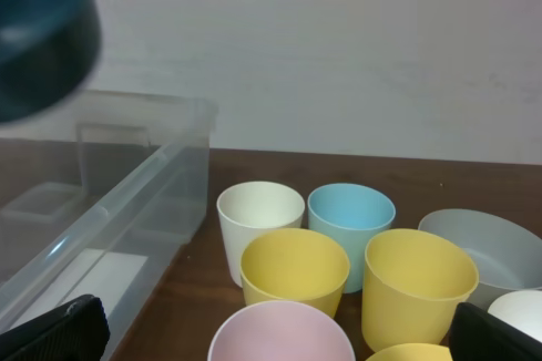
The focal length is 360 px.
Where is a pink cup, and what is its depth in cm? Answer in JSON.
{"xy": [282, 354], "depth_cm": 23.0}
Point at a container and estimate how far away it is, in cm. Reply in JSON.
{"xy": [65, 193], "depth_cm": 46.4}
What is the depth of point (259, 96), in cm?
56.8
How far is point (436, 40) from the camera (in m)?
0.509
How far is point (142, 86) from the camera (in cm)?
57.1
